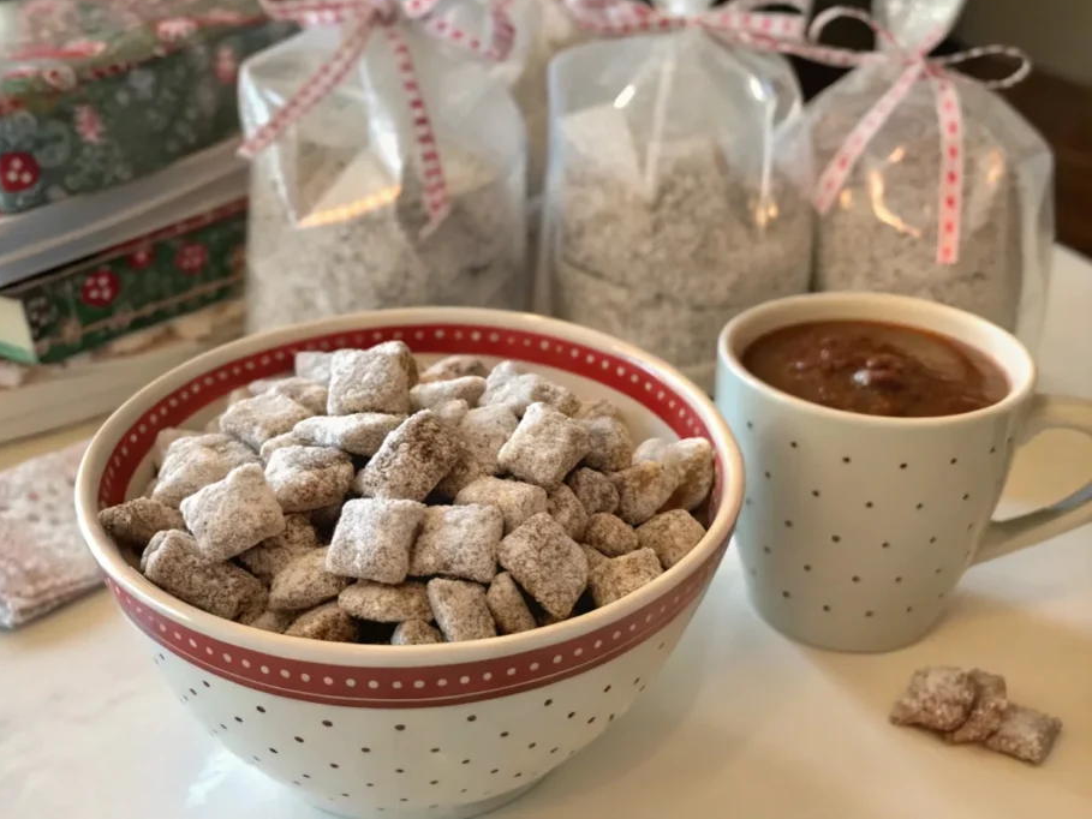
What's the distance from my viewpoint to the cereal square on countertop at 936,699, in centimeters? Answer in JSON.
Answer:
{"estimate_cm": 52.2}
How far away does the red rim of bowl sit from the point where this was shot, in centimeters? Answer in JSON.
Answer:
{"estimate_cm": 43.3}
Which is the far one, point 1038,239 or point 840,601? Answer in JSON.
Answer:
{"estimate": "point 1038,239"}
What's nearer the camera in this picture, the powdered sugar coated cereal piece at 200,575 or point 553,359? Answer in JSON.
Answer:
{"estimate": "powdered sugar coated cereal piece at 200,575"}
